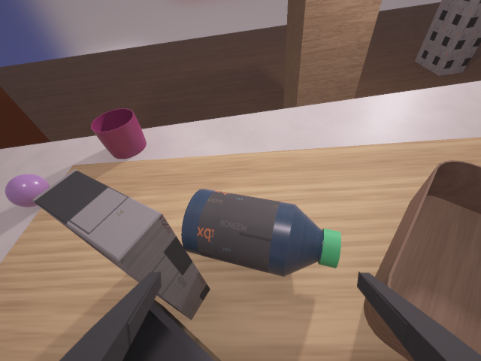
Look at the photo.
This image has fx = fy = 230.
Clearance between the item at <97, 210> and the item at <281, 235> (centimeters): 1.2 cm
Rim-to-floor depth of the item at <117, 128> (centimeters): 4.9 cm
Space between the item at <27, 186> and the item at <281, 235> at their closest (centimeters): 22.2 cm
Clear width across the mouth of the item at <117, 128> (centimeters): 5.8 cm
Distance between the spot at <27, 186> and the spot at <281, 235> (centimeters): 31.1 cm
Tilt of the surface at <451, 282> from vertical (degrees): 90 degrees
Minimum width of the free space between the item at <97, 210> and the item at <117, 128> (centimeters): 17.3 cm
